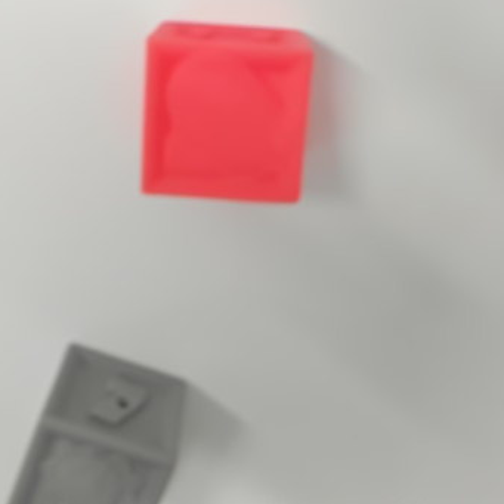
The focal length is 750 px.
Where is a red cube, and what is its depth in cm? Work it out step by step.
Location: (225, 84)
Edge pixels: (147, 107), (306, 117)
Size in the image = sqrt((306 - 147)^2 + (117 - 107)^2) = 159 px
Real size ≈ 5.2 cm
Depth = focal length * real size / size in the image = 750 * 5.2 / 159 = 24.5 cm
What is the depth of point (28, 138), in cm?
30.0
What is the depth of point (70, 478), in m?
0.282
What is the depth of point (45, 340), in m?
0.325
